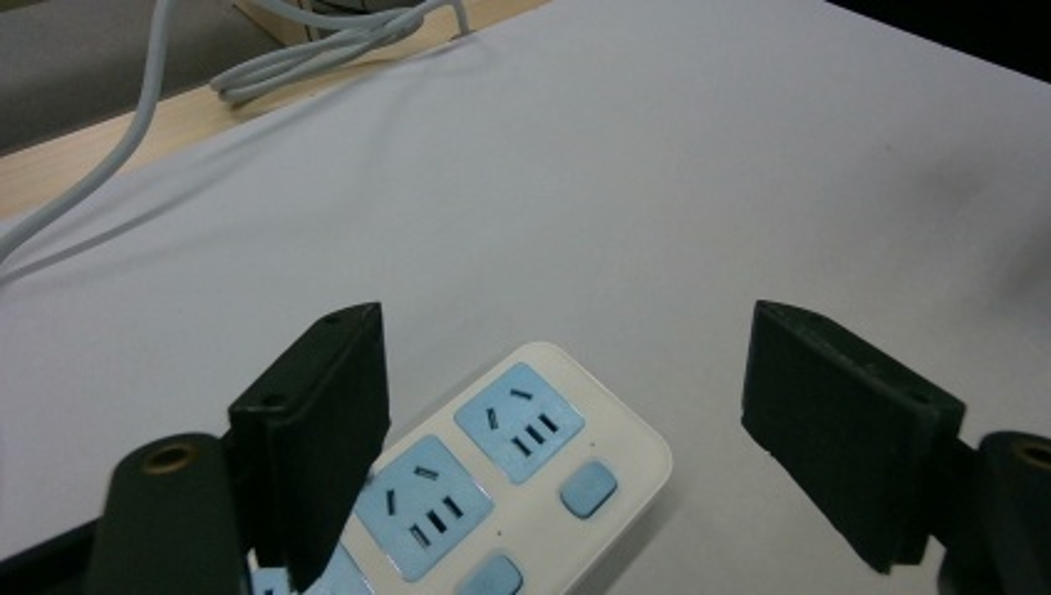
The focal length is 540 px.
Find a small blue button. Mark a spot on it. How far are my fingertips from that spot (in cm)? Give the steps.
Where the fingertips would meet: pixel (571, 333), depth ≈ 11.4 cm
Small blue button: pixel (588, 489), depth ≈ 17.3 cm
Forward = object depth - fingertip depth = 17.3 - 11.4 = 5.9 cm
Right of the fingertips ≈ 1.1 cm
Down from the fingertips ≈ 5.4 cm
Straight-line distance = √(forward² + right² + down²) = √(5.9² + 1.1² + 5.4²) = 8.1 cm
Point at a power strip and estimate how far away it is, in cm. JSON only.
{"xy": [511, 487], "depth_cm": 17.3}
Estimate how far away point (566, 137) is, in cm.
33.9
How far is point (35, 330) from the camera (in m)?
0.24
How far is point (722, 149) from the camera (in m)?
0.34
